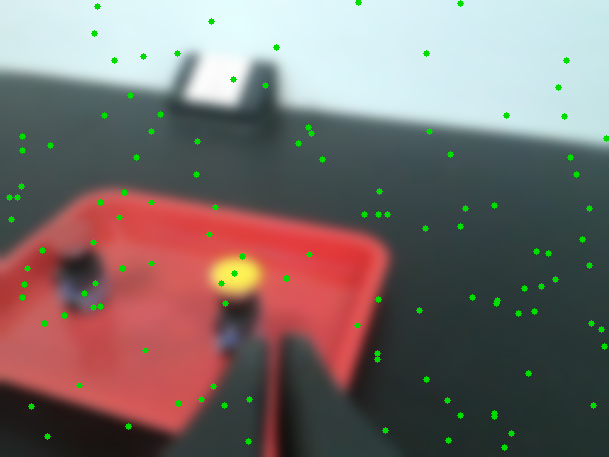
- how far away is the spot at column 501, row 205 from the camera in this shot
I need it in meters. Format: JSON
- {"answer_m": 0.682}
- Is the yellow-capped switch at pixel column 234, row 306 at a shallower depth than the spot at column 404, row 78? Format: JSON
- {"answer": true}
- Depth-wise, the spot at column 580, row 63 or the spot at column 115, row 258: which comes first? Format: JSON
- {"answer": "spot at column 115, row 258"}
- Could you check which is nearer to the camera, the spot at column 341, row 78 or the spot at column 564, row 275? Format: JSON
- {"answer": "spot at column 564, row 275"}
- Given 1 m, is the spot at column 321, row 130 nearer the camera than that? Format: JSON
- {"answer": true}
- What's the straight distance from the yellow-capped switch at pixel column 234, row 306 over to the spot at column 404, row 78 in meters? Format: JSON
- {"answer_m": 0.524}
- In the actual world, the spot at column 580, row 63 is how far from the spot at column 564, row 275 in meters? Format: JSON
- {"answer_m": 0.335}
